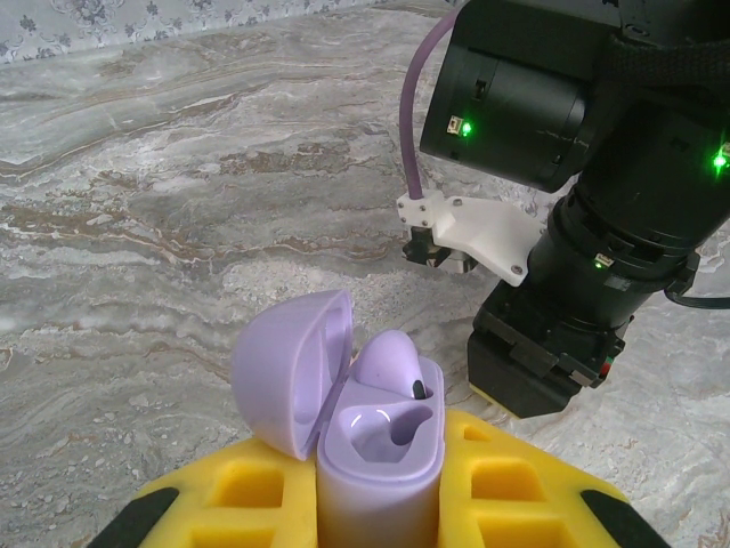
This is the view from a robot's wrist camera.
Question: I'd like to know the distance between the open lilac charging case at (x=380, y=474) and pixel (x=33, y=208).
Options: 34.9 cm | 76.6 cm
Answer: 34.9 cm

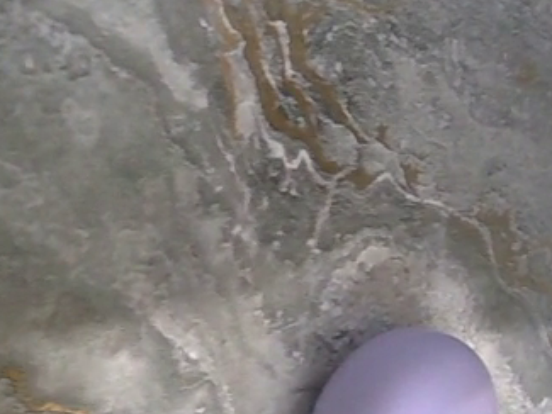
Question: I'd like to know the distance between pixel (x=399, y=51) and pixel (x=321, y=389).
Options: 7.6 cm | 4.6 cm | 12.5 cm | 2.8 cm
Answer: 7.6 cm

